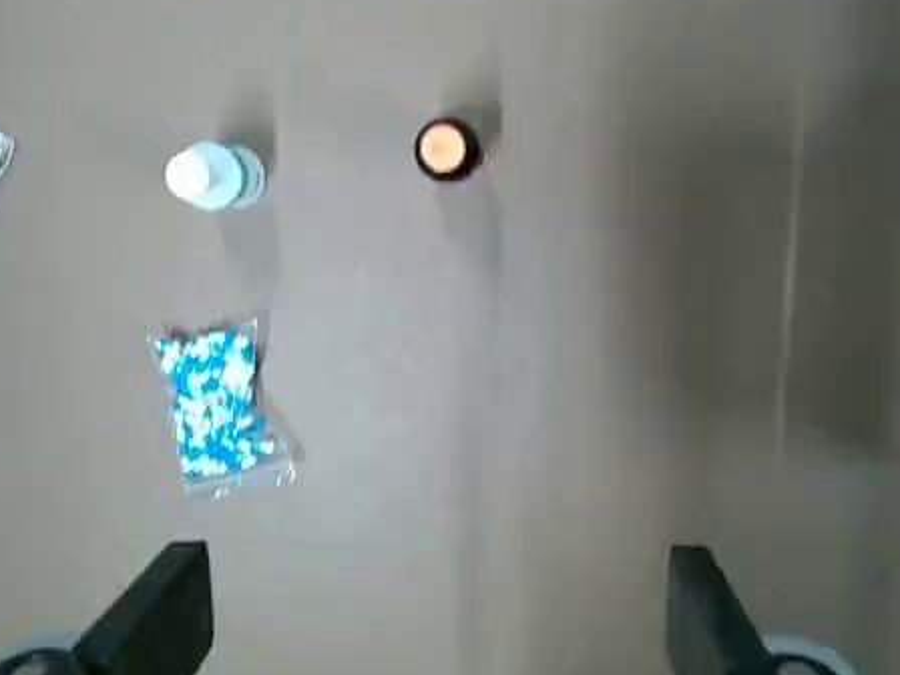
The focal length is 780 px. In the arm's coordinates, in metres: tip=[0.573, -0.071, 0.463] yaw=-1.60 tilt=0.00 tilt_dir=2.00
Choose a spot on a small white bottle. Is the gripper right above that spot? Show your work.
Small white bottle: at (215, 177)
Where the gripper would land: (486, 293)
Gap right in the image ≈ -0.181 m
Gap up in the image ≈ 0.090 m
Image right, in the arm's axes = (cos(yaw), sin(yaw)) = (cos(-1.60), sin(-1.60)) = (-0.029, -1.000)
Image up, in the arm's axes = (-sin(yaw), cos(yaw)) = (1.000, -0.029)
Move = gap right × image right + gap up × image up = -0.181 × (-0.029, -1.000) + 0.090 × (1.000, -0.029) = (0.095, 0.178) m
Target = tip + move = (0.573, -0.071) + (0.095, 0.178) = (0.668, 0.107) m
Length of the move = √(0.095² + 0.178²) = 0.202 m
Lined up (within 0.02 m)? 0.202 ≥ 0.02, so no
